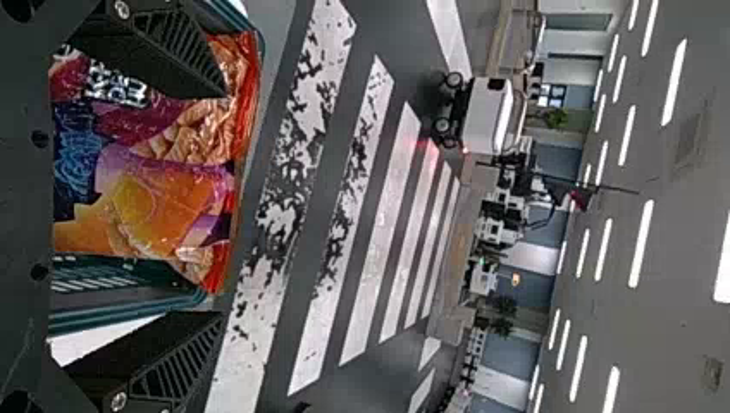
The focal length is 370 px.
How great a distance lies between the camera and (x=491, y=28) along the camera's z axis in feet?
18.851

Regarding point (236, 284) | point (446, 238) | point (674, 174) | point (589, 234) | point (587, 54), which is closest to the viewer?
point (236, 284)

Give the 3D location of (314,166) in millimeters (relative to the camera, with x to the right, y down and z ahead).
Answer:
(-281, -214, 2067)

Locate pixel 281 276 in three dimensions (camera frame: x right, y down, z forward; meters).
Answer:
(-0.447, 0.382, 1.995)

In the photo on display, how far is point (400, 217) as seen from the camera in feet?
11.928

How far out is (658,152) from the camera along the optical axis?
537.6 centimetres

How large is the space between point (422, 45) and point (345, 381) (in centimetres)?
296.4

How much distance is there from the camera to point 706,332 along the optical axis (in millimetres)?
3156

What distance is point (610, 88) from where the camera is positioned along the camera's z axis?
33.806 feet

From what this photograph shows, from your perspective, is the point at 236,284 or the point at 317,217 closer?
the point at 236,284

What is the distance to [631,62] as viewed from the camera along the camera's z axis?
27.742ft

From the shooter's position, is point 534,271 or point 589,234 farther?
point 534,271

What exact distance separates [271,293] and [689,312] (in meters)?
3.938

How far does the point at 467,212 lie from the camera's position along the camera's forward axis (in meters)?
6.785

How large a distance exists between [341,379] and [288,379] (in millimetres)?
950

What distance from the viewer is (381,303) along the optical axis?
3.659 meters

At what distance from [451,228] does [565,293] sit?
6344 millimetres

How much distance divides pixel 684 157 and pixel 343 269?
4468 mm

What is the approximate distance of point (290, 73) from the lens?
5.603 feet

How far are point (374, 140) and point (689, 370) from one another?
345.6 centimetres

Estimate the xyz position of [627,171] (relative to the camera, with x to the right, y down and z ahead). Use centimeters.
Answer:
(478.7, -61.3, 675.6)

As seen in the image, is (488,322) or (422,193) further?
(488,322)

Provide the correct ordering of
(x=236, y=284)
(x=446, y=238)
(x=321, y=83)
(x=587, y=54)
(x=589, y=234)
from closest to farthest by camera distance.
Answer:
(x=236, y=284) → (x=321, y=83) → (x=446, y=238) → (x=589, y=234) → (x=587, y=54)
